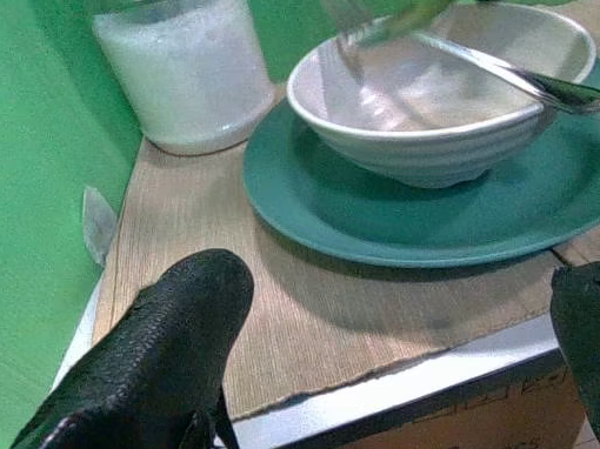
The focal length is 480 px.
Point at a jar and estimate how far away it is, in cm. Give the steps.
Location: (171, 17)
Edge pixels: (109, 63), (250, 13)
Apparent size = √((250 - 109)² + (63 - 13)²) = 150 px
Actual size ≈ 10.0 cm
Distance from the camera = focal length × actual size / apparent size = 480 × 10.0 / 150 = 32.0 cm
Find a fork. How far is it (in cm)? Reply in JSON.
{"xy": [571, 100], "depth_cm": 19.8}
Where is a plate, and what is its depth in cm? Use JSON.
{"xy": [594, 161], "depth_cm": 25.8}
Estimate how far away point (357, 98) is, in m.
0.304
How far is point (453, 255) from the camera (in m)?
0.213
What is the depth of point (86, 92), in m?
0.314
